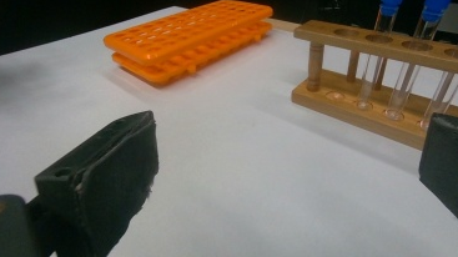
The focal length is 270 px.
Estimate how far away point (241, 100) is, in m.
0.318
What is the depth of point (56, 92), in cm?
35.3
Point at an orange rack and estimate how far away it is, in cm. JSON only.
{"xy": [164, 48], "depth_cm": 33.7}
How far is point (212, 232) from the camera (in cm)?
18.5
